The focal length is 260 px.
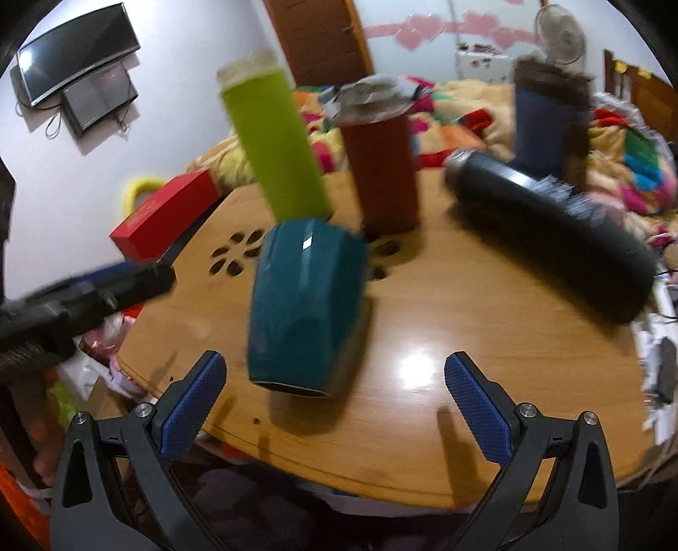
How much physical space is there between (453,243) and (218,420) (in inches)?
9.13

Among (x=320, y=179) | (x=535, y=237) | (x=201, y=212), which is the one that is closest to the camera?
(x=535, y=237)

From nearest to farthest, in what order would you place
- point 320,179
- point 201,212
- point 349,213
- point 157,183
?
point 320,179 < point 349,213 < point 201,212 < point 157,183

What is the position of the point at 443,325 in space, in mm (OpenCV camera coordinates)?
(73, 29, 162)

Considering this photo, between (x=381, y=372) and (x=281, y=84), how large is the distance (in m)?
0.23

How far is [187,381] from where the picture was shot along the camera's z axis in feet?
0.28

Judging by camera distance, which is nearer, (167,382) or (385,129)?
(385,129)

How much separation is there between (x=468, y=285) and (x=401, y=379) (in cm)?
8.6

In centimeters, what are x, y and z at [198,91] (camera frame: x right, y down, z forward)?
(-92.0, -129.9, 126.5)

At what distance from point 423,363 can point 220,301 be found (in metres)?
0.19

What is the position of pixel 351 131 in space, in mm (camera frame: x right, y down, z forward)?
(13, -107, 164)

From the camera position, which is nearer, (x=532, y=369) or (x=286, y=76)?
(x=532, y=369)

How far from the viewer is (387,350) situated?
0.16 m

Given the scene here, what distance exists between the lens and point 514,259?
178 mm

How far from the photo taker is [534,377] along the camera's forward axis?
119 mm

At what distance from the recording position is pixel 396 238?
0.23 metres

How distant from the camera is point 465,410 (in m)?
0.09

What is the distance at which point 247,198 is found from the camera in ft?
1.19

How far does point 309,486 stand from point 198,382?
279mm

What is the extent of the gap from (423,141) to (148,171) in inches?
54.35

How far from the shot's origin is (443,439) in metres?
0.12

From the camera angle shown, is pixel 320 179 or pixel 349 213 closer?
pixel 320 179

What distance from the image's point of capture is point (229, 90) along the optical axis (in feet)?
0.51
